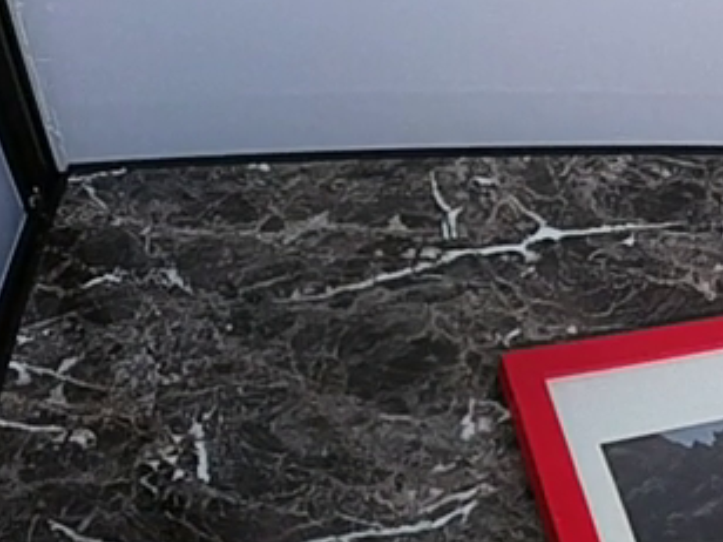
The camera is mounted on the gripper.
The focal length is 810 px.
Please tell me the depth of point column 64, row 15 as seen from the camera.
The depth is 54.2 cm.
am i right that point column 303, row 181 is further from camera than point column 496, row 524
True or false?
true
Say the depth of point column 470, row 177.
58.8 cm or so.
Could you estimate how far point column 651, row 522 is from the camera?
Around 38.3 cm.
Estimate the real-world distance between point column 64, row 15 and point column 496, row 524.
Straight line: 45.1 cm.
How far apart, point to point, are point column 468, row 231 and point column 470, row 177?
About 5.8 cm.
